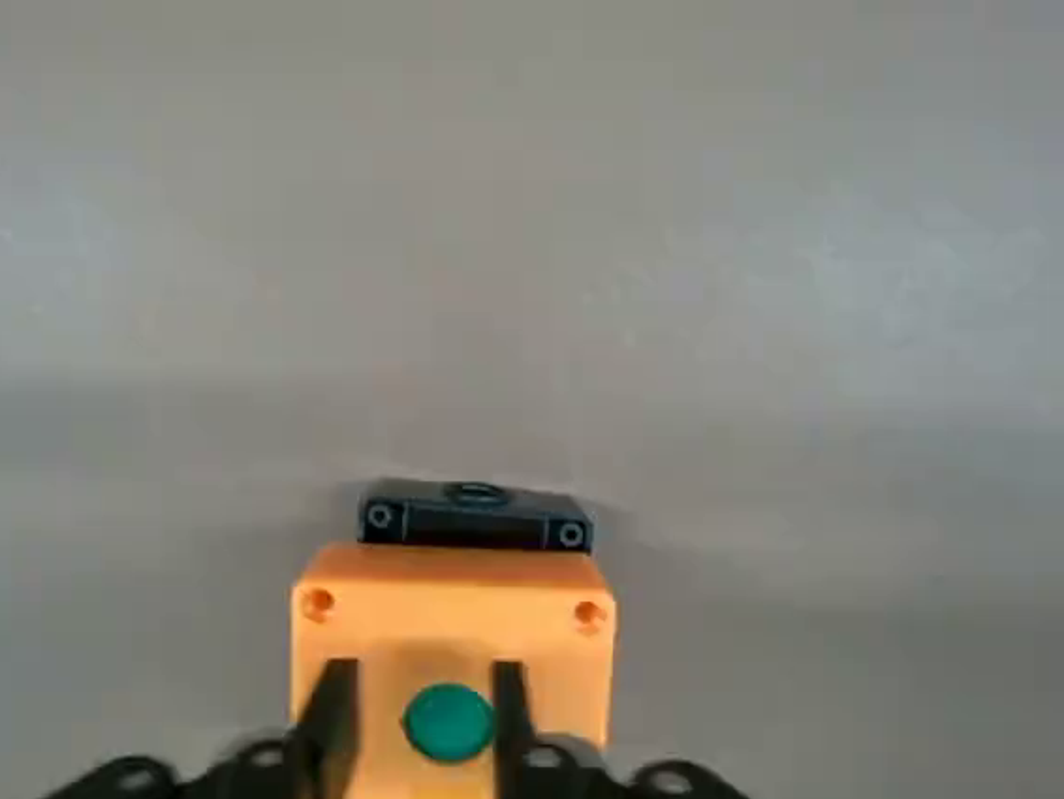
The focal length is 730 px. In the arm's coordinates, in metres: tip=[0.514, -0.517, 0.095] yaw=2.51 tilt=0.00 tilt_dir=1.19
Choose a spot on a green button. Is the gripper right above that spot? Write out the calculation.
Green button: pixel (448, 719)
Where the gripper would land: (431, 668)
Offset right in the picture ~ 0.004 m
Offset up in the picture ~ -0.012 m
Picture right, in the arm's axes = (cos(yaw), sin(yaw)) = (cos(2.51), sin(2.51)) = (-0.807, 0.590)
Picture up, in the arm's axes = (-sin(yaw), cos(yaw)) = (-0.590, -0.807)
Move = offset right * picture right + offset up * picture up = 0.004 * (-0.807, 0.590) + (-0.012) * (-0.590, -0.807) = (0.004, 0.012) m
Goal = tip + move = (0.514, -0.517) + (0.004, 0.012) = (0.518, -0.505) m
Length of the move = sqrt(0.004**2 + 0.012**2) = 0.013 m
Lined up (within 0.02 m)? 0.013 < 0.02, so yes
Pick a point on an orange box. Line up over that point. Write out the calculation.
Orange box: pixel (427, 615)
Where the gripper would land: (431, 668)
Offset right in the picture ~ -0.001 m
Offset up in the picture ~ 0.013 m
Picture right, in the arm's axes = (cos(yaw), sin(yaw)) = (cos(2.51), sin(2.51)) = (-0.807, 0.590)
Picture up, in the arm's axes = (-sin(yaw), cos(yaw)) = (-0.590, -0.807)
Move = offset right * picture right + offset up * picture up = -0.001 * (-0.807, 0.590) + 0.013 * (-0.590, -0.807) = (-0.007, -0.011) m
Goal = tip + move = (0.514, -0.517) + (-0.007, -0.011) = (0.507, -0.528) m
Length of the move = sqrt((-0.007)**2 + (-0.011)**2) = 0.013 m
Lined up already (within 0.02 m)? 0.013 < 0.02, so yes
